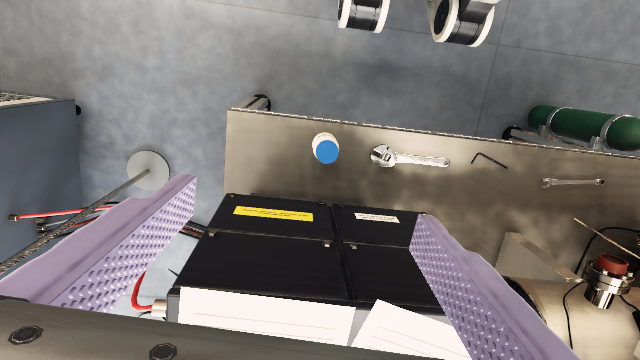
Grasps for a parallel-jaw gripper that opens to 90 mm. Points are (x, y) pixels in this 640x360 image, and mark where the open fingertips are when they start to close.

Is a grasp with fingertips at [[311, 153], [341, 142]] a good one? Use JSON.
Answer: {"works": true}

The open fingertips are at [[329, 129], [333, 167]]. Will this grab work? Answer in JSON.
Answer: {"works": true}

